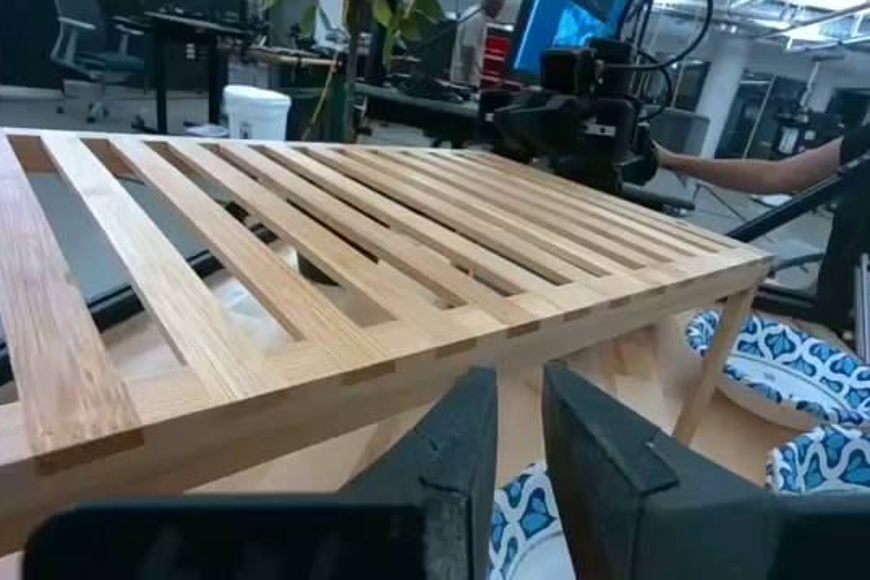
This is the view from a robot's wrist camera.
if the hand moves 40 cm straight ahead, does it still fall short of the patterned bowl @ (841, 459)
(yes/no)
no
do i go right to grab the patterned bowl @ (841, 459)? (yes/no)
yes
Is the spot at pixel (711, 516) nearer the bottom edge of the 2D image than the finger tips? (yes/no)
yes
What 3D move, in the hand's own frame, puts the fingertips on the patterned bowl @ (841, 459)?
right 24.5 cm, down 17.6 cm, forward 20.4 cm
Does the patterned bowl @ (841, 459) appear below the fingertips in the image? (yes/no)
yes
